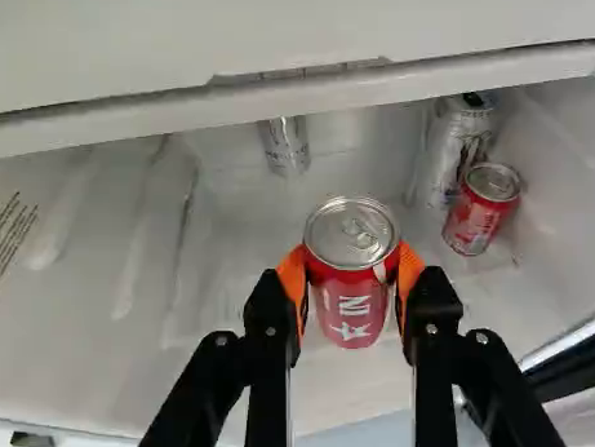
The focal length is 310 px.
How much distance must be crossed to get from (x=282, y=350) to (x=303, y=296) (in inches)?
1.41

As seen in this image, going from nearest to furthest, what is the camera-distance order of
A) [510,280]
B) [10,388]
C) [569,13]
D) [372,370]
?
[569,13] → [10,388] → [510,280] → [372,370]

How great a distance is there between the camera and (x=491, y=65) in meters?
0.14

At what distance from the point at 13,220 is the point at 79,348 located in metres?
0.10

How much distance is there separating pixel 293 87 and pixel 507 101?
0.852 ft

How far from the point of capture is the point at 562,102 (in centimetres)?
21.7

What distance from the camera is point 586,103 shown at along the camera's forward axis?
196 mm

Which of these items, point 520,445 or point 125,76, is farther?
point 125,76

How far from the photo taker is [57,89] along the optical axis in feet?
0.44

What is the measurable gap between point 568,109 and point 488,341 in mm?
225

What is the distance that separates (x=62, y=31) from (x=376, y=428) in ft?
2.28

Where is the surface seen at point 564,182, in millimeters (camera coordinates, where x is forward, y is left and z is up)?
(235, -234, 35)

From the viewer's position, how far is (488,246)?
340mm

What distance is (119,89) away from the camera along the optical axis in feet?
0.45

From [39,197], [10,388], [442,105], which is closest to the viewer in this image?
[10,388]

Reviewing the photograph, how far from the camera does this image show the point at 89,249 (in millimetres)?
263

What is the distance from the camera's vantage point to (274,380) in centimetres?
11.3

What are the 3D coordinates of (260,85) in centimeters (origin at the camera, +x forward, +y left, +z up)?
(14.7, 1.7, 6.5)

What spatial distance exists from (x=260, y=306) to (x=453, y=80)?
0.486ft

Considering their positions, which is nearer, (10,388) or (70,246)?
(10,388)

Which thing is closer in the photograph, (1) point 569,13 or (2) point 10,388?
(1) point 569,13

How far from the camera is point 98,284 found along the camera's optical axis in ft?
0.88

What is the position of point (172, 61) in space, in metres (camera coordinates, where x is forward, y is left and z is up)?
(0.129, 0.049, 0.065)
